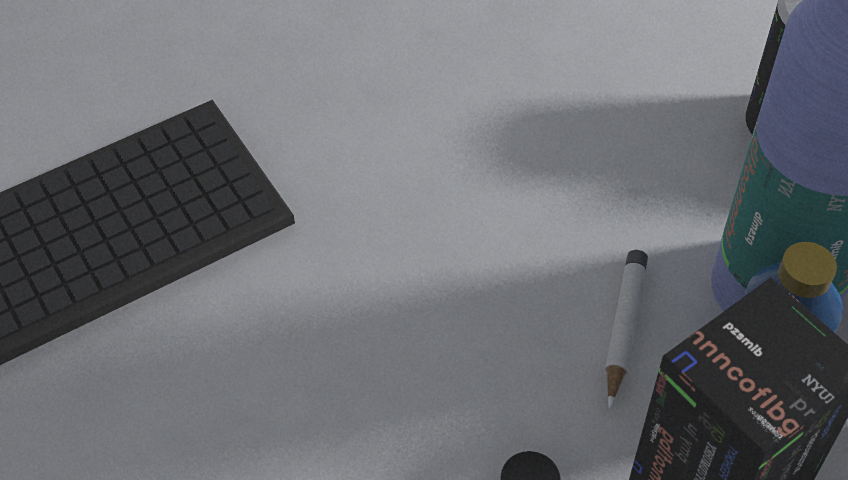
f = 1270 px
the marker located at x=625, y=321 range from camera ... 0.835m
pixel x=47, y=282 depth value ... 0.855m
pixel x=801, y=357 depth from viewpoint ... 0.586m
